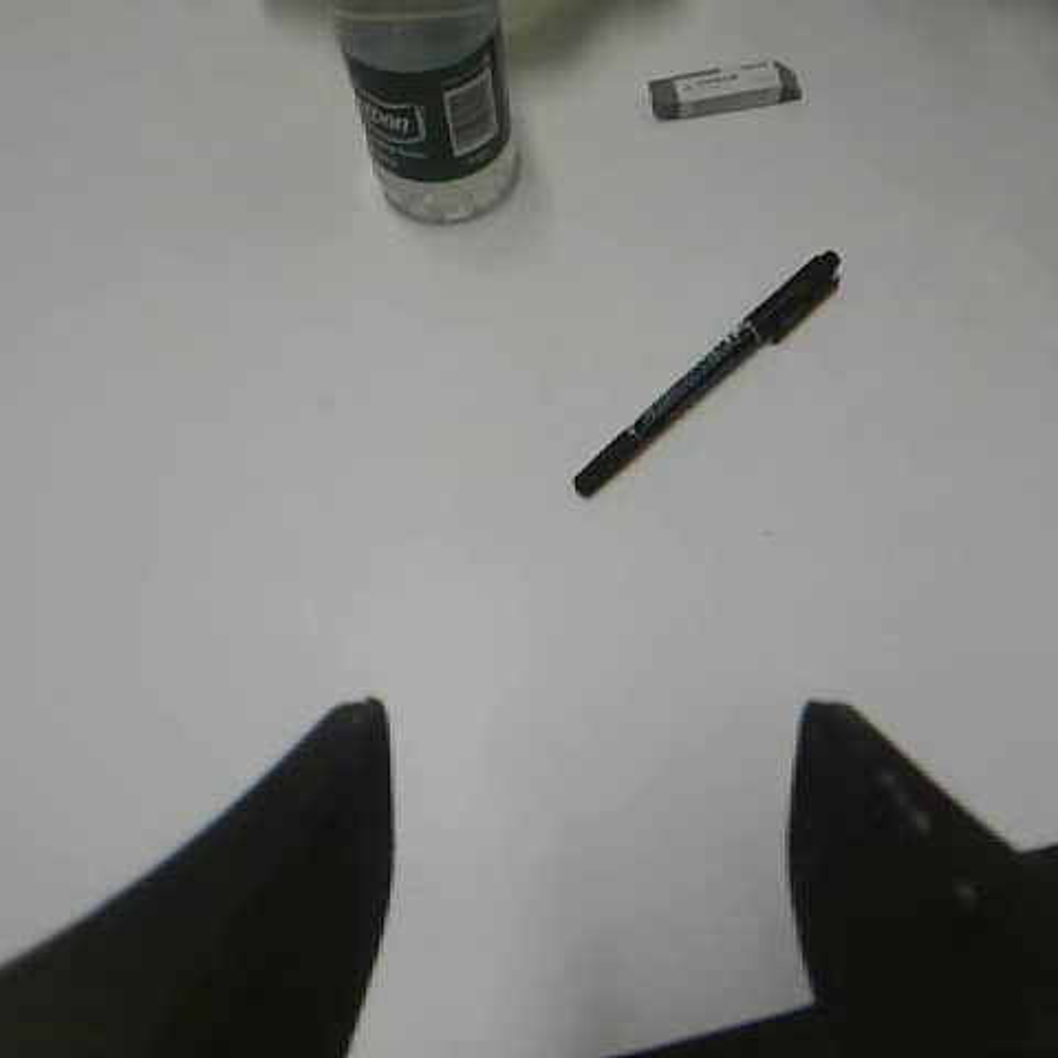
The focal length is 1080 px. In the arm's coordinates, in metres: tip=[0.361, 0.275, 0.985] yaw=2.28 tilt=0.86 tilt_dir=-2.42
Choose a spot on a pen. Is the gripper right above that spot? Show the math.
Pen: pixel (706, 378)
Spot straight below the gripper: (584, 972)
Error right in the picture ≈ 0.044 m
Error up in the picture ≈ 0.194 m
Picture right, in the arm's axes = (cos(yaw), sin(yaw)) = (cos(2.28), sin(2.28)) = (-0.651, 0.759)
Picture up, in the arm's axes = (-sin(yaw), cos(yaw)) = (-0.759, -0.651)
Move = error right × picture right + error up × picture up = 0.044 × (-0.651, 0.759) + 0.194 × (-0.759, -0.651) = (-0.176, -0.093) m
Goal = tip + move = (0.361, 0.275) + (-0.176, -0.093) = (0.185, 0.182) m
Length of the move = √((-0.176)² + (-0.093)²) = 0.199 m
Lined up (within 0.02 m)? 0.199 ≥ 0.02, so no
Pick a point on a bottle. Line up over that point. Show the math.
Bottle: pixel (430, 111)
Spot straight below the gripper: (584, 972)
Error right in the picture ≈ -0.054 m
Error up in the picture ≈ 0.275 m
Picture right, in the arm's axes = (cos(yaw), sin(yaw)) = (cos(2.28), sin(2.28)) = (-0.651, 0.759)
Picture up, in the arm's axes = (-sin(yaw), cos(yaw)) = (-0.759, -0.651)
Move = error right × picture right + error up × picture up = -0.054 × (-0.651, 0.759) + 0.275 × (-0.759, -0.651) = (-0.174, -0.220) m
Goal = tip + move = (0.361, 0.275) + (-0.174, -0.220) = (0.187, 0.055) m
Length of the move = √((-0.174)² + (-0.220)²) = 0.280 m
Lined up to begin with (within 0.02 m)? 0.280 ≥ 0.02, so no
